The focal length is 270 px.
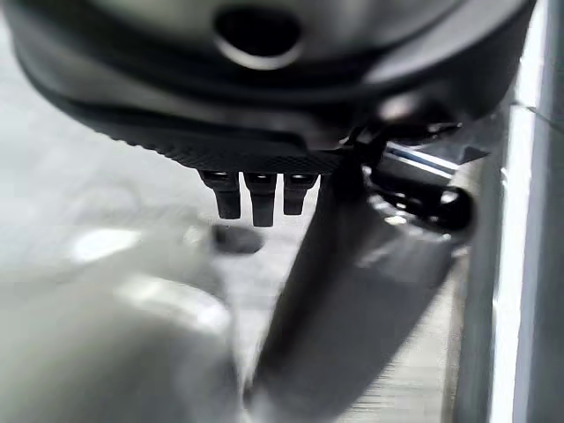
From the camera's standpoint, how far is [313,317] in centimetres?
9.2

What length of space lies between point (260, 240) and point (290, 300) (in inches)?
19.57

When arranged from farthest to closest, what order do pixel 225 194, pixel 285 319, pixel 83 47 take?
1. pixel 225 194
2. pixel 285 319
3. pixel 83 47

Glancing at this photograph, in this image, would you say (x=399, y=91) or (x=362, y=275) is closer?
(x=399, y=91)

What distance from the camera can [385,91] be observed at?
0.053 m

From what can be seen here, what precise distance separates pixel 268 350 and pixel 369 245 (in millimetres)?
68

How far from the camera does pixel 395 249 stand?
73mm

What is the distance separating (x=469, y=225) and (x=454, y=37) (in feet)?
0.148

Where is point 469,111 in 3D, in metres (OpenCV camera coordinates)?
(0.040, -0.025, 0.061)

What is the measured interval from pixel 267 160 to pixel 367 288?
4.9 centimetres

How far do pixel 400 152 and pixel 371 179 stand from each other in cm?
1.0

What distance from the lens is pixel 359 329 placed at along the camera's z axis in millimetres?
85

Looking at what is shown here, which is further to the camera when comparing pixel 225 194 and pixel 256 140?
pixel 225 194

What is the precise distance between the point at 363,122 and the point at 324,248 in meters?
0.041

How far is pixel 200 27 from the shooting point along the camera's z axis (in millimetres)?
43

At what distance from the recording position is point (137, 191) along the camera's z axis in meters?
0.539

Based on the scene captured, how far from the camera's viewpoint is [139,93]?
5.4cm

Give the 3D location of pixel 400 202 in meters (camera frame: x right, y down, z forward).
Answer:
(0.029, -0.005, 0.073)

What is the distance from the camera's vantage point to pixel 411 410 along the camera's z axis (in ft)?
2.308

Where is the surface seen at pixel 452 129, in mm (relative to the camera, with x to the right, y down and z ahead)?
(39, -23, 66)

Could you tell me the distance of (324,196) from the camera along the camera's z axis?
0.296ft

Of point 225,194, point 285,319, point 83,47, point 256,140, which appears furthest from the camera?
point 225,194
